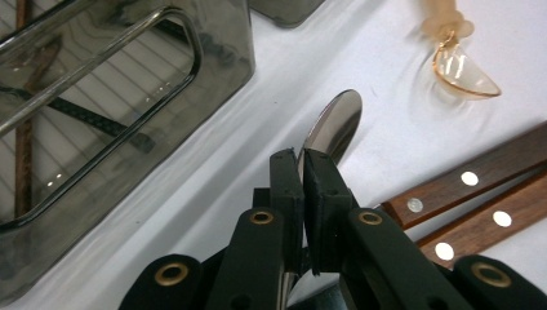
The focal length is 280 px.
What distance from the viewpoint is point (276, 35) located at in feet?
0.528

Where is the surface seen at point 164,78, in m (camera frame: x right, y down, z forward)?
(-0.058, -0.041, 0.149)

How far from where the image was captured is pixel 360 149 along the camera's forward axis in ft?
0.432

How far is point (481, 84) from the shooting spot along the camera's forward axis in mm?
143

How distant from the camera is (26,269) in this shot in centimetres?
10.0

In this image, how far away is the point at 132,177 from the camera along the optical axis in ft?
0.386

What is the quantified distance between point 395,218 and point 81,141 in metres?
0.146

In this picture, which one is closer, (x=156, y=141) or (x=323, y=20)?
(x=156, y=141)

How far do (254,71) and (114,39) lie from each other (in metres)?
0.082

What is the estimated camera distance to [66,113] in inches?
5.12

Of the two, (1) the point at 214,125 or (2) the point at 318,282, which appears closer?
(2) the point at 318,282

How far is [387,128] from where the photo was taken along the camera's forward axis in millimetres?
136

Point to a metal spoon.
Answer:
[332,127]

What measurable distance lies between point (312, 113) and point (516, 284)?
0.103 m

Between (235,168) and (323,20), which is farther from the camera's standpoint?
(323,20)

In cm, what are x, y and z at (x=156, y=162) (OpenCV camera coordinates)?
(-5.2, 0.3, 12.5)

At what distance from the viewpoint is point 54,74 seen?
0.068 m

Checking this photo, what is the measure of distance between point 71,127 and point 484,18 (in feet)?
0.770
